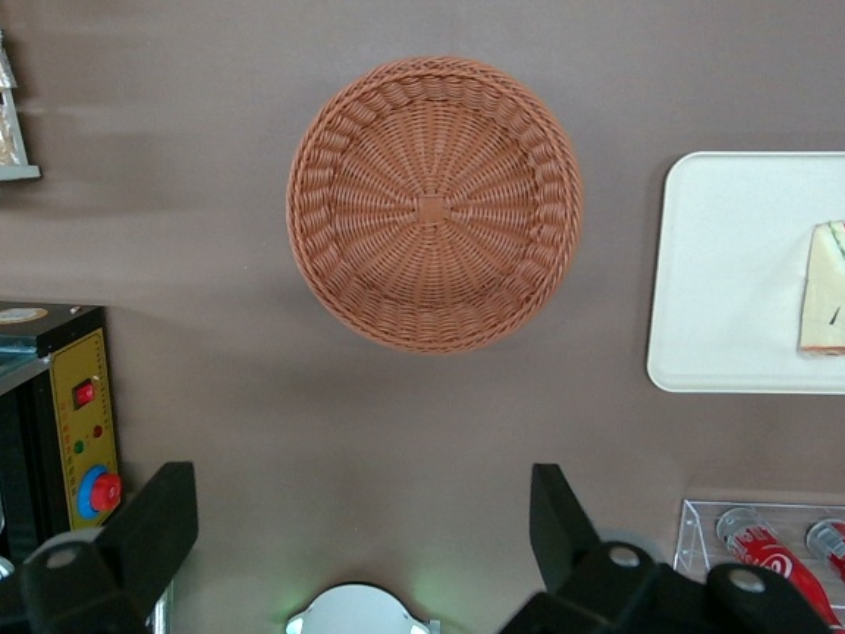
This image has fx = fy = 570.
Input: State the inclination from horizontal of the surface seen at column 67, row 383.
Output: 89°
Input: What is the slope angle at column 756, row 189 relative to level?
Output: 0°
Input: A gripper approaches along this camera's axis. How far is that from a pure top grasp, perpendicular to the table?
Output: 17°
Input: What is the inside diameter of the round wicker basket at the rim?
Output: 27.6 cm
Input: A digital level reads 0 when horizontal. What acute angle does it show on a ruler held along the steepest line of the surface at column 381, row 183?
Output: 1°
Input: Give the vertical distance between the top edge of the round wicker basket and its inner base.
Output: 4.7 cm
